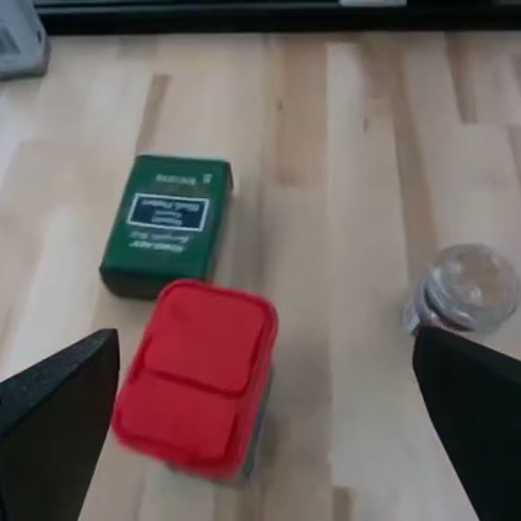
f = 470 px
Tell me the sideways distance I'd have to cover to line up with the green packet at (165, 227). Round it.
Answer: Left 0.04 m.
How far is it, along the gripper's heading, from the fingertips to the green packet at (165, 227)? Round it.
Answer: 0.15 m.
